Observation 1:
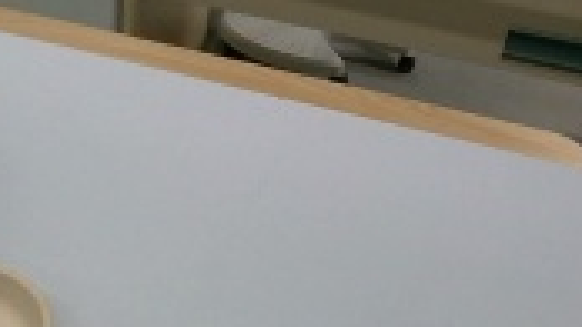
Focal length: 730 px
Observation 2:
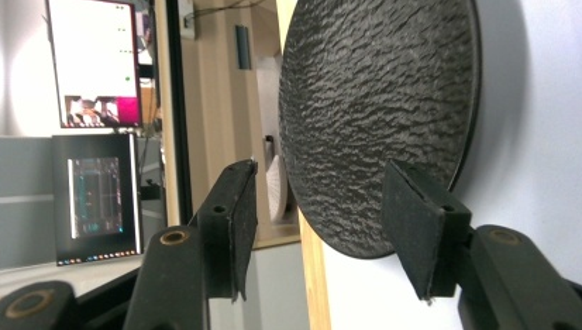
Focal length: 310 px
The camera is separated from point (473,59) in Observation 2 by 12 cm.
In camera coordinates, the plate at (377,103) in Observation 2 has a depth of 18 cm.
